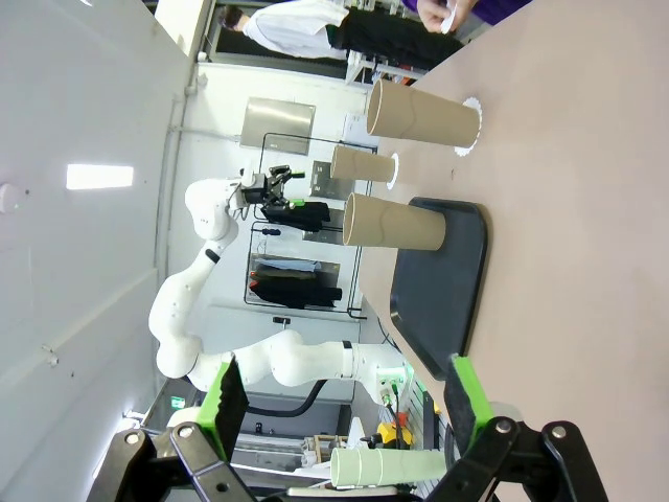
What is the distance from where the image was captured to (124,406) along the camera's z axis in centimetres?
330.3

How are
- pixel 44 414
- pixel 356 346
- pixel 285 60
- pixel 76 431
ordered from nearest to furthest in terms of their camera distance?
pixel 356 346 < pixel 44 414 < pixel 76 431 < pixel 285 60

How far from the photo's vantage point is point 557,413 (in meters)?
0.291

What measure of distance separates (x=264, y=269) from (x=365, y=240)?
3921 mm

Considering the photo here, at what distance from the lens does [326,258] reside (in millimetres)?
4443

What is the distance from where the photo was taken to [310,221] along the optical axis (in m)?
4.151

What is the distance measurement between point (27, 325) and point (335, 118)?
12.176 ft

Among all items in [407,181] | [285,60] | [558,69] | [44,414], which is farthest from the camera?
[285,60]

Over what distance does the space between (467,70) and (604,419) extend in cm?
55.5

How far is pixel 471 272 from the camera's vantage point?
1.618 feet

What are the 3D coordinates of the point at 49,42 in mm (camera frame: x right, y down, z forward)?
(-1698, -1282, 1464)

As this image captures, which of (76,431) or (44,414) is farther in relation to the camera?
(76,431)

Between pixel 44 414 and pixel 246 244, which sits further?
pixel 246 244

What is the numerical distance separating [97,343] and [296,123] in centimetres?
312.6

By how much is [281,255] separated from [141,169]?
73.86 inches

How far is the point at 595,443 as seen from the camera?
9.24 inches

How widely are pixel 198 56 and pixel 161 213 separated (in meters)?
1.991

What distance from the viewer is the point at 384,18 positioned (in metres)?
2.019

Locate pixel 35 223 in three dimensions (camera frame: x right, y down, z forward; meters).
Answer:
(-1.855, -0.233, 1.769)

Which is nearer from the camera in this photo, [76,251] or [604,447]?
[604,447]

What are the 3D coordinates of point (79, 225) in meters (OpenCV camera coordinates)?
(-1.911, -0.266, 2.325)

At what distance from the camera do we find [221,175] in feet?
13.713

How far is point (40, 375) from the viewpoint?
1857 millimetres
